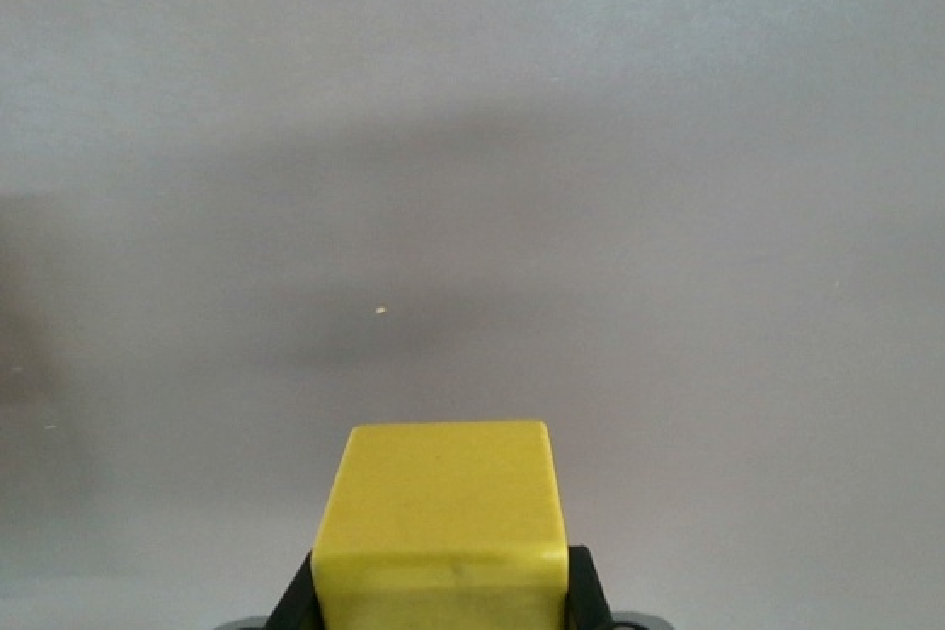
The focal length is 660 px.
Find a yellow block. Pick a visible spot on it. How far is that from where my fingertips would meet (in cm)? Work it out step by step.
Where the fingertips would meet: pixel (449, 578), depth ≈ 16.4 cm
Yellow block: pixel (441, 547), depth ≈ 12.6 cm
Ahead = object depth - fingertip depth = 12.6 - 16.4 = -3.8 cm
Right of the fingertips ≈ 0.1 cm
Down from the fingertips ≈ -2.0 cm
Distance = √(ahead² + right² + down²) = √((-3.8)² + 0.1² + (-2.0)²) = 4.3 cm
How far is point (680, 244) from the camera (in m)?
0.436
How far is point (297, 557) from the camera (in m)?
0.580
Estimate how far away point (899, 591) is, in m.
0.527
